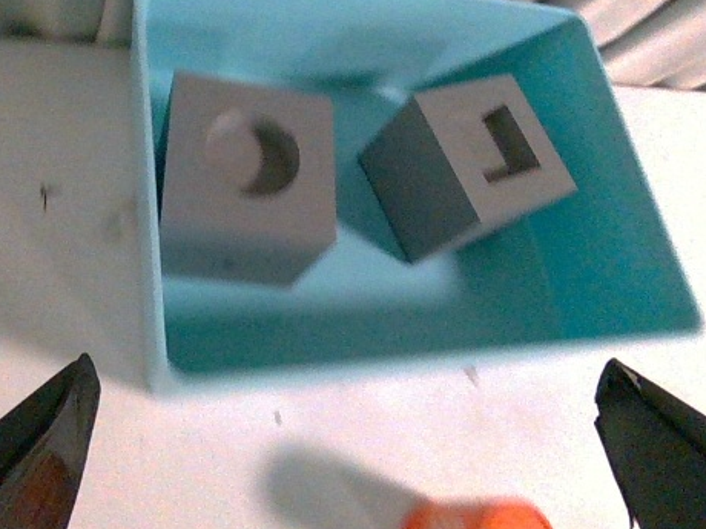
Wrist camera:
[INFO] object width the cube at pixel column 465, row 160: 11 centimetres
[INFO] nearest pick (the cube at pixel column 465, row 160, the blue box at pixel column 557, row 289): the cube
